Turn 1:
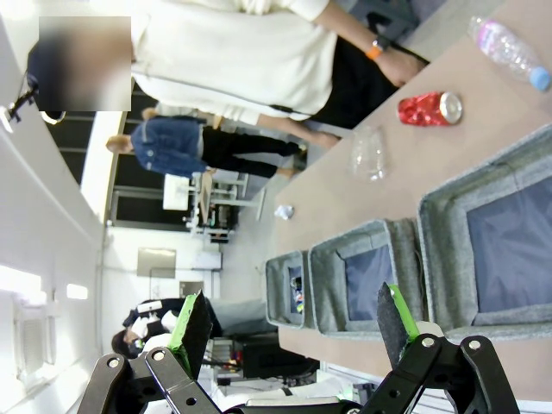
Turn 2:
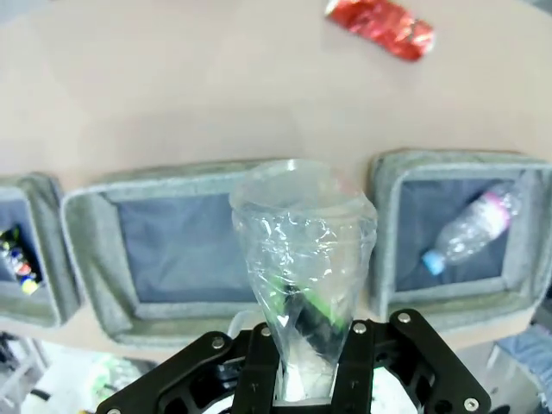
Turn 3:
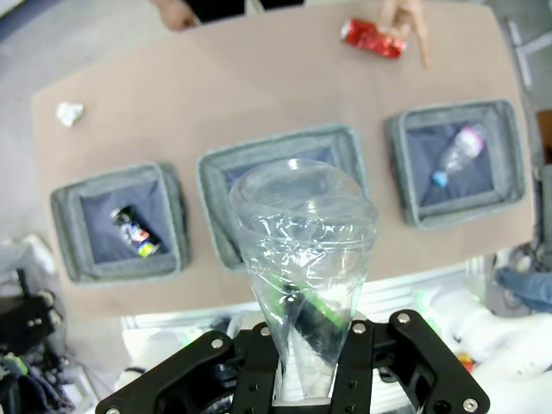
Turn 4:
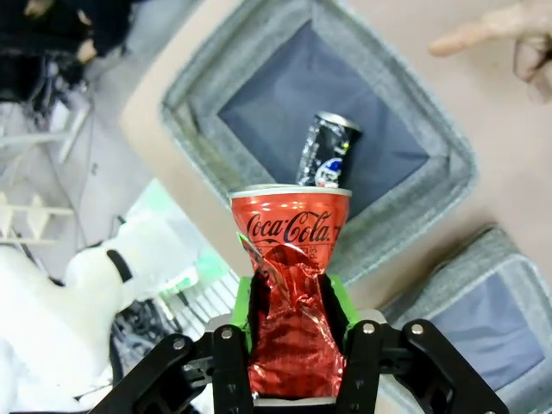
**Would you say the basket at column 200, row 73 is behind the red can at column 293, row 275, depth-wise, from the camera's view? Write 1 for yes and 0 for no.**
1

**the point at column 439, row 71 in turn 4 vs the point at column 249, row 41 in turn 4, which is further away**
the point at column 249, row 41 in turn 4

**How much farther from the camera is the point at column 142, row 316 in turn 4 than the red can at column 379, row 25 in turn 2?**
41.1 cm

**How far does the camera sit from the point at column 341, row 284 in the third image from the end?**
approximately 8.9 cm

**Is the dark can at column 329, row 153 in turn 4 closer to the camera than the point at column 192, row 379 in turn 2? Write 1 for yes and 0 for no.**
0

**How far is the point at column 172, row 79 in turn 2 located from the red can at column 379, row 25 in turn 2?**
approximately 25.4 cm

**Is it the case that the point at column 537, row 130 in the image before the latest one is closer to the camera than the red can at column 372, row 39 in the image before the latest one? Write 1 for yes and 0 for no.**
0

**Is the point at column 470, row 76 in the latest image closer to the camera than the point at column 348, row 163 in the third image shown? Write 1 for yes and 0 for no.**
1

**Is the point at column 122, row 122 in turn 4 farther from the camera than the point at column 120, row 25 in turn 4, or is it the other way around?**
the point at column 120, row 25 in turn 4

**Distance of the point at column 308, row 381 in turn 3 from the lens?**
approximately 9.6 cm

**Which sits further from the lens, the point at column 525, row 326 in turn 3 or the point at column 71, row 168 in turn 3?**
the point at column 71, row 168 in turn 3

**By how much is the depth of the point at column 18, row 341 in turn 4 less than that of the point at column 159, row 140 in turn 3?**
35.1 cm

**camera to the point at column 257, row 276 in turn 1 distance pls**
approximately 396.3 cm

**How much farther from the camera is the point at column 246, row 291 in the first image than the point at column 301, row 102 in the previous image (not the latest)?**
378.3 cm

